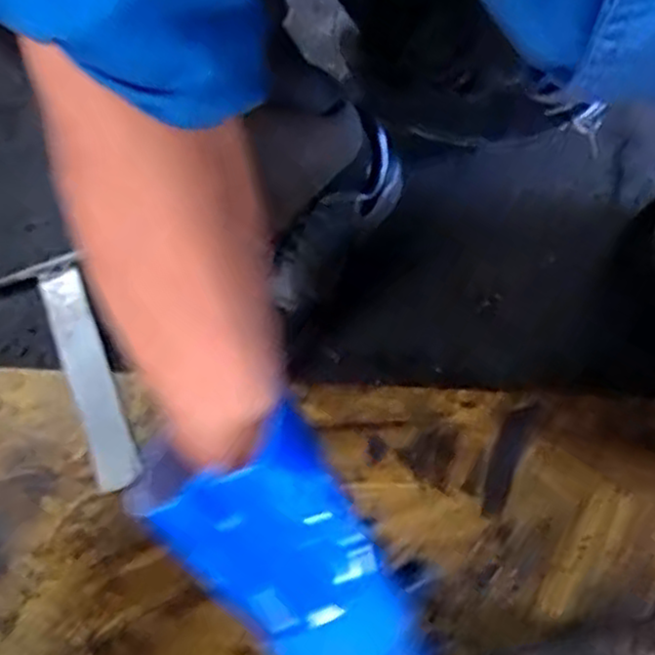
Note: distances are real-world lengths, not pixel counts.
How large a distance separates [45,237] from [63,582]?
337 mm

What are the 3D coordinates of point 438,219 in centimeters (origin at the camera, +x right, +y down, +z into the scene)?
(11.1, -10.8, 75.8)

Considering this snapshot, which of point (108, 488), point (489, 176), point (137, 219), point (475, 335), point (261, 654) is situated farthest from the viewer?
point (489, 176)

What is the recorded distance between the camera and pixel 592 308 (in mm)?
707

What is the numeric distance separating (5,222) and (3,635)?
1.310 feet

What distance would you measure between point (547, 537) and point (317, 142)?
1.232 feet

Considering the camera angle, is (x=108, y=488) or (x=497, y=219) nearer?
(x=108, y=488)

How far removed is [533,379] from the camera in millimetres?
679

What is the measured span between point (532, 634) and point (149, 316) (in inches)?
16.70

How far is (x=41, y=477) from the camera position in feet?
2.112

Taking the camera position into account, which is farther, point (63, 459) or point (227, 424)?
point (63, 459)

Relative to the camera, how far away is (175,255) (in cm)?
32.4

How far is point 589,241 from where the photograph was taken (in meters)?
0.742

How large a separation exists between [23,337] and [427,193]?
0.413 m

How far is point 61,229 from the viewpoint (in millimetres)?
757

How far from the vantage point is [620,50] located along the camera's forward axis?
271 millimetres

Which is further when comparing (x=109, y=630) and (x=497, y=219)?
(x=497, y=219)

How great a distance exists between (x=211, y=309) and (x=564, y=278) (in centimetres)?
48.1

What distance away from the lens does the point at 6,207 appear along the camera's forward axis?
0.772 m

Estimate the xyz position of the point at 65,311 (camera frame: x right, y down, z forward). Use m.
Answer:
(-0.244, -0.014, 0.707)

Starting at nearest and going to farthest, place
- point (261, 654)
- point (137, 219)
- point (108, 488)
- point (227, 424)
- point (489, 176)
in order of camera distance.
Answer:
point (137, 219)
point (227, 424)
point (261, 654)
point (108, 488)
point (489, 176)

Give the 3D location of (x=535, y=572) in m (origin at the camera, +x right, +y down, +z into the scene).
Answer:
(0.169, 0.199, 0.604)

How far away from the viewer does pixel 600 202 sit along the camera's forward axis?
2.511ft
